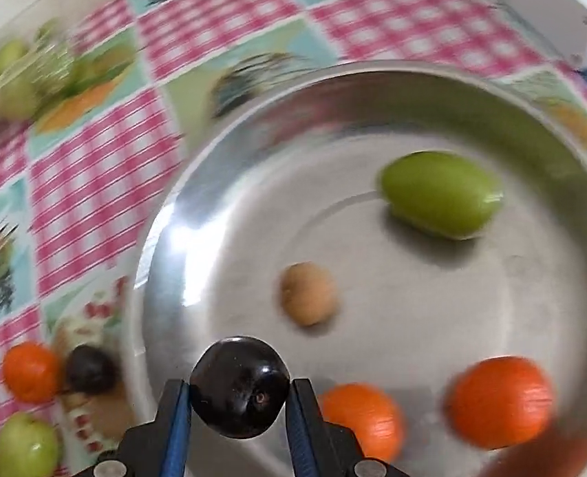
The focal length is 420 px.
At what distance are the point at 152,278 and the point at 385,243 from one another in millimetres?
113

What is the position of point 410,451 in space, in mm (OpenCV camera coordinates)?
(53, 88, 160)

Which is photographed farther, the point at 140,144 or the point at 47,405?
the point at 140,144

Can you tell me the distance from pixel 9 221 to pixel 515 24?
0.406m

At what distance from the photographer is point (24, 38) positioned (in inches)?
13.65

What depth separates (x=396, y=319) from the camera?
7.33 inches

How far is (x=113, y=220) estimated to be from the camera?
249 millimetres

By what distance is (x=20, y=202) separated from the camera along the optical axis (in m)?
0.279

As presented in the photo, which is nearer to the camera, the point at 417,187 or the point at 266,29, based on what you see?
the point at 417,187

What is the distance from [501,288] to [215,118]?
0.194 metres

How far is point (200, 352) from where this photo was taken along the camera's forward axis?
7.61 inches

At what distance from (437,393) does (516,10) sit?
0.877 ft

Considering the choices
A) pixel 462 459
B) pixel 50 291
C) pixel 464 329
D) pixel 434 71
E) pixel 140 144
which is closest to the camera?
pixel 462 459

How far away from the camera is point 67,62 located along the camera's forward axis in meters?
0.301

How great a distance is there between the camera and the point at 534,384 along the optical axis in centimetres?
12.9

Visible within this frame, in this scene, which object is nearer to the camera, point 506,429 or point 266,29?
point 506,429

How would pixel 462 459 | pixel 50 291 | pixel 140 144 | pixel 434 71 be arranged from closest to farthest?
pixel 462 459 → pixel 434 71 → pixel 50 291 → pixel 140 144

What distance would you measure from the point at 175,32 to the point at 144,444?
0.326 metres

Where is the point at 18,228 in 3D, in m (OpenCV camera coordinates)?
(-0.204, -0.012, 0.269)

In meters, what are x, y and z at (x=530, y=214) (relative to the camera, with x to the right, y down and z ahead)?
(0.119, -0.015, 0.188)

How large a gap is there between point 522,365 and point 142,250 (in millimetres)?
171

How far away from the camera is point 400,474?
7.3cm

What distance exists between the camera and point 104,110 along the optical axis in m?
0.291
